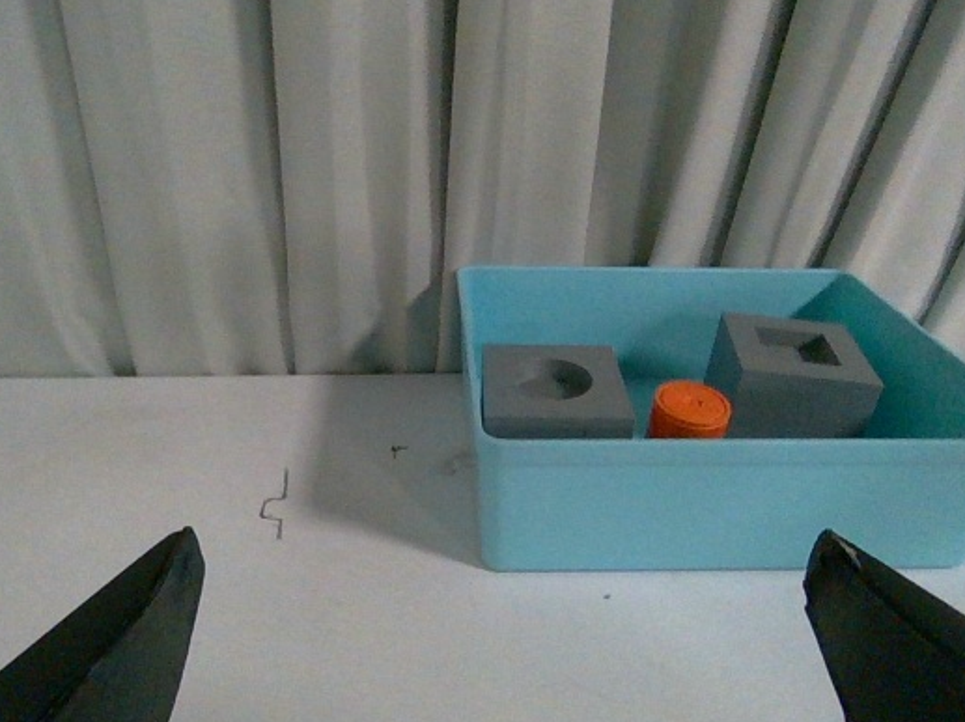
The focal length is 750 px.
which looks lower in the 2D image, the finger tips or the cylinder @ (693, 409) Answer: In the 2D image, the finger tips appear lower than the cylinder @ (693, 409).
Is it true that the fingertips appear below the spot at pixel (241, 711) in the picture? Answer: No.
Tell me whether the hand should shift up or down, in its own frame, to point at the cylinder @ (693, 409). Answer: Move the gripper down.
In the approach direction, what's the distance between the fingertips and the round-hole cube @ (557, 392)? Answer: Close to 331 mm.
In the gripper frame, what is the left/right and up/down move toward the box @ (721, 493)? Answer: You'd move 157 mm right and 189 mm down.
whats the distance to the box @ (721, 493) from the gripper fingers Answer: roughly 348 mm
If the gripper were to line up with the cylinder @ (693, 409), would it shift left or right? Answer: Easy: right.
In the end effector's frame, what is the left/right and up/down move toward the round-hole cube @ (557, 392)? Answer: You'd move 78 mm right and 174 mm down.
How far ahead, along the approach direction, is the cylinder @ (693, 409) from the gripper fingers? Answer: Roughly 315 mm ahead of the tips.
